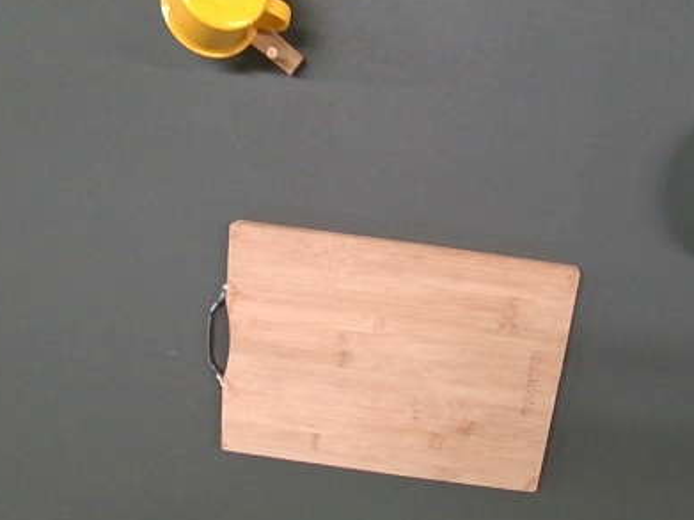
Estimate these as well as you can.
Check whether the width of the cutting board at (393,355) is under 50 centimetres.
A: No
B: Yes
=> B
